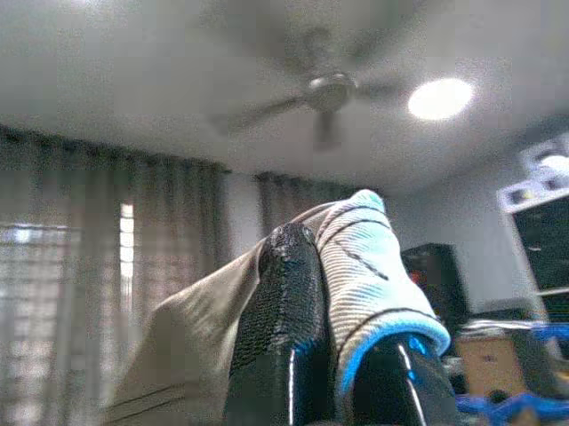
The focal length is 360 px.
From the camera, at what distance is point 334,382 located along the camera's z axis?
6.3cm

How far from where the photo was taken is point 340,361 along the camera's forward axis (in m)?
0.066
